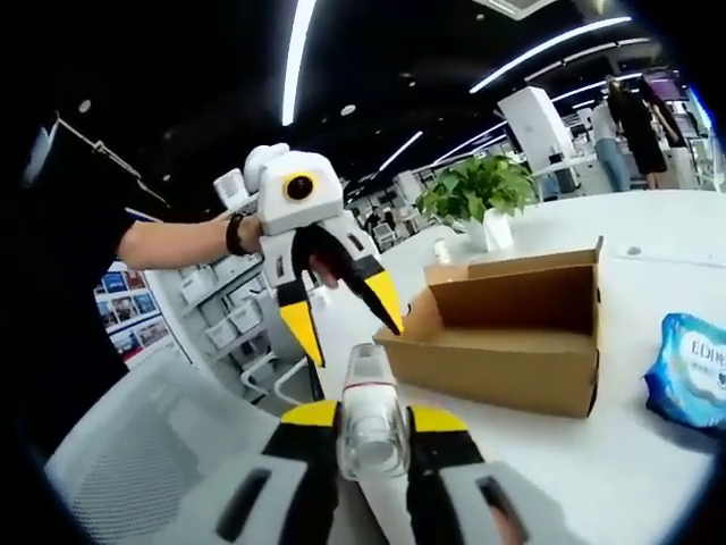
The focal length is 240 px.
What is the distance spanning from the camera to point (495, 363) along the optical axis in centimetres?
20.3

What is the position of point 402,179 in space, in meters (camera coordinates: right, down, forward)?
(0.694, -2.749, 5.362)

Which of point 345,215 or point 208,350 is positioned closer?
point 345,215

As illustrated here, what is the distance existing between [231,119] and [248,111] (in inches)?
8.43

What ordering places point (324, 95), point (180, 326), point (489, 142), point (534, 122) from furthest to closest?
point (489, 142) → point (534, 122) → point (324, 95) → point (180, 326)

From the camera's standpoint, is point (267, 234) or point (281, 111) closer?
point (267, 234)

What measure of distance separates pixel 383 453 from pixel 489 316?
0.34 m

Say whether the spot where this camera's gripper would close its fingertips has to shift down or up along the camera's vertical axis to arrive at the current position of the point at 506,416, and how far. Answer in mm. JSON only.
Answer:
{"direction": "down", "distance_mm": 78}

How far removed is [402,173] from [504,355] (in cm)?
595.1

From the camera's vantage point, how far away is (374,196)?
5.53 metres

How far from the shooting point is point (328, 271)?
0.743ft

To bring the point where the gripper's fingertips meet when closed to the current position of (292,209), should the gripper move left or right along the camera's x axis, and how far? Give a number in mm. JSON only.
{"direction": "left", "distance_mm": 80}

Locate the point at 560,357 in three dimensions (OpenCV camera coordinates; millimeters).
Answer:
(148, 51, 142)

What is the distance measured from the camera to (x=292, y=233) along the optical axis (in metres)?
0.20

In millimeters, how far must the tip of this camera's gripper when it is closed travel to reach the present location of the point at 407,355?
193

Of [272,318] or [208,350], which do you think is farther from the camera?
[208,350]

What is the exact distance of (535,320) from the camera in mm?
296

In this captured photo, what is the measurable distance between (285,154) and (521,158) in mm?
6356

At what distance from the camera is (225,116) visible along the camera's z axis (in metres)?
1.69

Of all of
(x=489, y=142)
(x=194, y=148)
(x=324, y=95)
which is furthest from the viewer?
(x=489, y=142)

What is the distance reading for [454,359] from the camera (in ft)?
0.81

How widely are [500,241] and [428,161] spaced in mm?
5541

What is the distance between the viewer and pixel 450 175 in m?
0.57

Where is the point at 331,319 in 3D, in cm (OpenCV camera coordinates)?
(-15.5, 10.0, 87.4)

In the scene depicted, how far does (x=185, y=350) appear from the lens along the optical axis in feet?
5.09

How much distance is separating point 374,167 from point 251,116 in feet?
12.26

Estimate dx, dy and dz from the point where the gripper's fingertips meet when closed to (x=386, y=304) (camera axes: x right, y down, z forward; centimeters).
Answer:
(-0.2, -4.7, 4.2)
